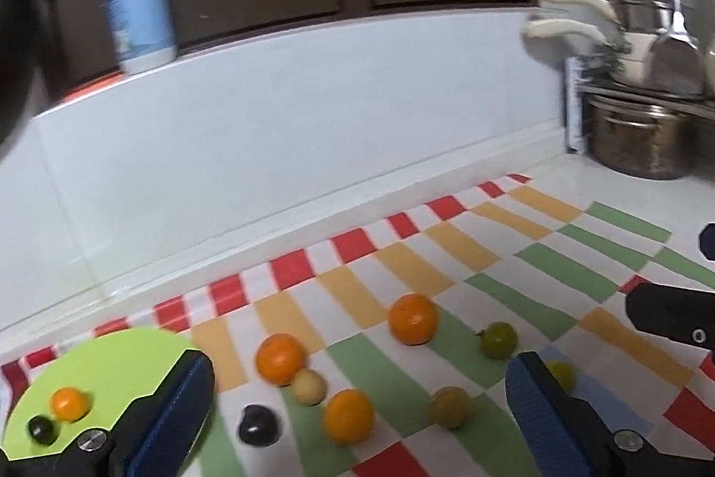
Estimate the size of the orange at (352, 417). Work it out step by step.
Real size ≈ 3.3 cm
Edge pixels: (323, 417), (375, 417)
Size in pixels = 375 - 323 = 52 px
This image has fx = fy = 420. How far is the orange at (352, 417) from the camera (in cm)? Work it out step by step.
Depth = focal length · real size / size in pixels = 420 · 3.3 / 52 = 26.7 cm
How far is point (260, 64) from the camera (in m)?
0.380
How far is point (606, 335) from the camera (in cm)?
28.6
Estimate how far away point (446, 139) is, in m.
0.528
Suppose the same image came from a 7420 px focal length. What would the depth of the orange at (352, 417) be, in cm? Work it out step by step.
Depth = focal length · real size / size in pixels = 7420 · 3.3 / 52 = 470.9 cm
